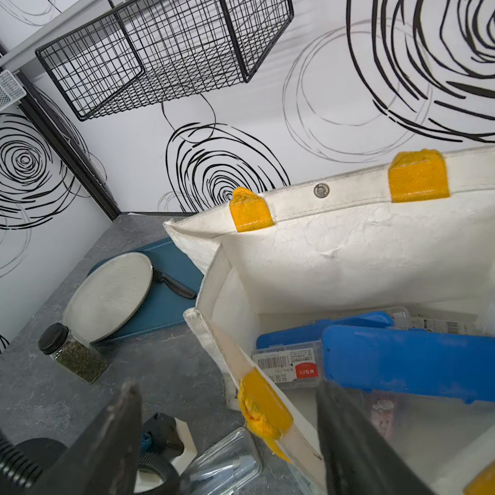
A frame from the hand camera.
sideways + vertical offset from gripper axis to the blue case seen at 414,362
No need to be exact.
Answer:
16 cm to the right, 13 cm down
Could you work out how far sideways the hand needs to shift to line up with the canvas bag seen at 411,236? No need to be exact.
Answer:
15 cm to the right
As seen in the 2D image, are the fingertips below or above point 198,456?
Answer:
above
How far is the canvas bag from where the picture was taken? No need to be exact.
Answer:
26 cm
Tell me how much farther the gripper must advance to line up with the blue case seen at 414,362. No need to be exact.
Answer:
12 cm
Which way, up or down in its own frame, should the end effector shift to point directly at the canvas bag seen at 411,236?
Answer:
down
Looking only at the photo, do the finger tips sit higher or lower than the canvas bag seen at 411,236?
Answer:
lower
